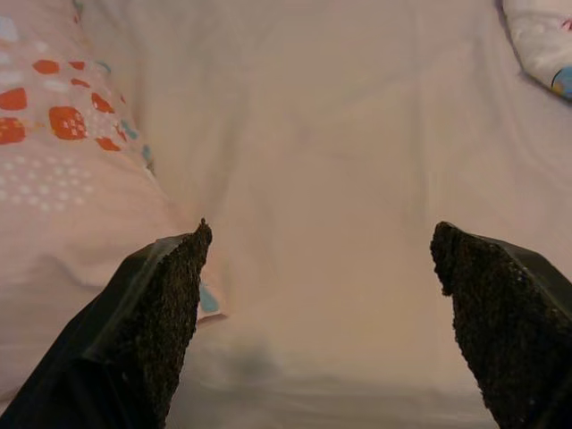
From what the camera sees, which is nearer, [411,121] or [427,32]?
[411,121]

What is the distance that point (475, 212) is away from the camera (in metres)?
0.44

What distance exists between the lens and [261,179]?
46.6cm

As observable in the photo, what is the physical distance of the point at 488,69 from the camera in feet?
2.00

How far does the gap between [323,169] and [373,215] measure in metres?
0.09

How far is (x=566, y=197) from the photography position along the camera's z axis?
0.45 meters

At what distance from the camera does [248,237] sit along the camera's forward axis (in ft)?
1.37

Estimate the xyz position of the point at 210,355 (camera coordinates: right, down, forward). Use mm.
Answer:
(-70, 139, 350)

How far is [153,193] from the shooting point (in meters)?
0.36

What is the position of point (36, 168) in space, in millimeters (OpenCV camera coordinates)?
(-213, -36, 313)

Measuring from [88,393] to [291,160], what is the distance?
44.1 cm

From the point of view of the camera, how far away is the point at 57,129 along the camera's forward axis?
352 millimetres

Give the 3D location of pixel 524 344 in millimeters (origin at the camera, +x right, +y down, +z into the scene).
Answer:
(45, 25, 67)

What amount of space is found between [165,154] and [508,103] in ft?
1.71

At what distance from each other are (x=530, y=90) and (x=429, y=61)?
165mm

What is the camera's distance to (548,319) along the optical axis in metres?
0.06

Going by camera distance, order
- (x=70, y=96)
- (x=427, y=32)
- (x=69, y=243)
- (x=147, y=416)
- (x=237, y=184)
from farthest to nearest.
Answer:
(x=427, y=32) > (x=237, y=184) > (x=70, y=96) > (x=69, y=243) > (x=147, y=416)

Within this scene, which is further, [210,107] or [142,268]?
[210,107]

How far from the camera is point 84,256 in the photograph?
0.30 m

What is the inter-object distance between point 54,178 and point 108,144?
70mm

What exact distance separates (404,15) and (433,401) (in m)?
0.69

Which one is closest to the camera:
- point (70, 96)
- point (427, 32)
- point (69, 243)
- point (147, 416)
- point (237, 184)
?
point (147, 416)

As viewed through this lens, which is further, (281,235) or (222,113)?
(222,113)
